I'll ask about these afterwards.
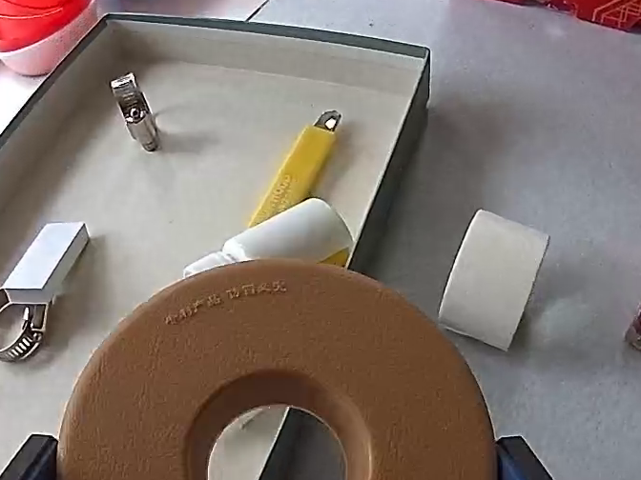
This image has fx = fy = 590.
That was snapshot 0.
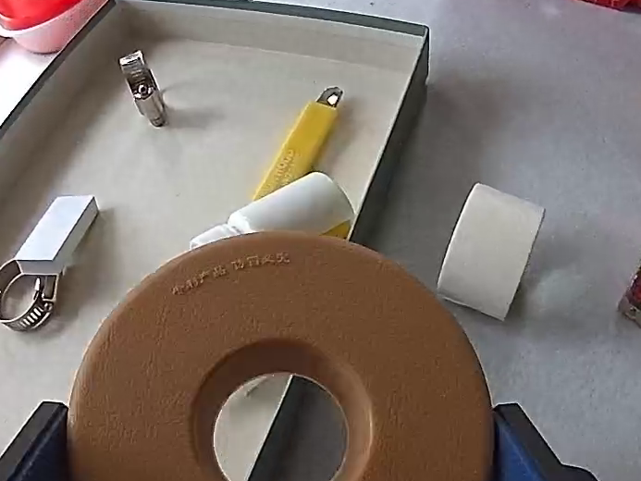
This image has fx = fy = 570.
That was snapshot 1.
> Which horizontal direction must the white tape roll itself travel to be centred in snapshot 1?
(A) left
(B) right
A
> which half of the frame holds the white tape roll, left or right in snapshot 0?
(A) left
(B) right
B
